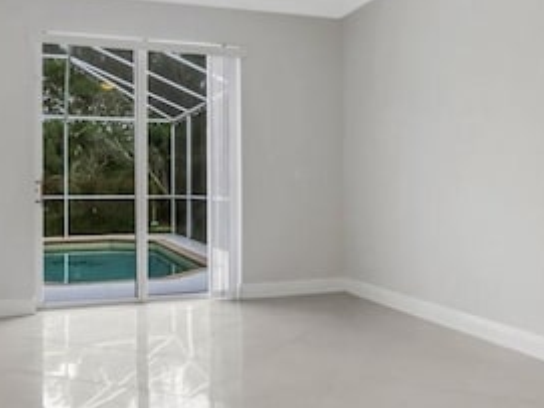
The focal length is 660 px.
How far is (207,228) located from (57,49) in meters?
2.08

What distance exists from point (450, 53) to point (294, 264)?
8.35ft

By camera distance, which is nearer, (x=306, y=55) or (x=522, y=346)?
(x=522, y=346)

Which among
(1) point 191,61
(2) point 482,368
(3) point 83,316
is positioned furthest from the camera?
(1) point 191,61

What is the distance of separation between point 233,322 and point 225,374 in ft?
4.65

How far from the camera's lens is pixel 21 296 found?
5594mm

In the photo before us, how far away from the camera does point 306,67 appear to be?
621 cm

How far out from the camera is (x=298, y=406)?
3.04 m

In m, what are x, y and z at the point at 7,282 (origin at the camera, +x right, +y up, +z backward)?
(-2.06, -0.62, -5.57)

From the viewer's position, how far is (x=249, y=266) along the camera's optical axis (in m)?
6.09

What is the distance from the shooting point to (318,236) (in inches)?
246

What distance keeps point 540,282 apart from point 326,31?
11.4ft

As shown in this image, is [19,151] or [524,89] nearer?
[524,89]

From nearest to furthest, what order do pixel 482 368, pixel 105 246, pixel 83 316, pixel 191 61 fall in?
1. pixel 482 368
2. pixel 83 316
3. pixel 191 61
4. pixel 105 246

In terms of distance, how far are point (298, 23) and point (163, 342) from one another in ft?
10.7

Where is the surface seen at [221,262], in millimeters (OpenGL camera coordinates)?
(-434, -532, -6198)

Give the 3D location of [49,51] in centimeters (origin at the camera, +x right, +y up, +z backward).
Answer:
(-196, 137, -624)

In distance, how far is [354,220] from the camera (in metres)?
6.06

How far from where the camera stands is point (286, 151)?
616 centimetres

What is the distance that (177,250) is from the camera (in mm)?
8035

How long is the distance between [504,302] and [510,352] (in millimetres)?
319

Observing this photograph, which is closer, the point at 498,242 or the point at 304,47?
the point at 498,242

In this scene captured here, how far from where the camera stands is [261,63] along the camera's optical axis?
611 centimetres
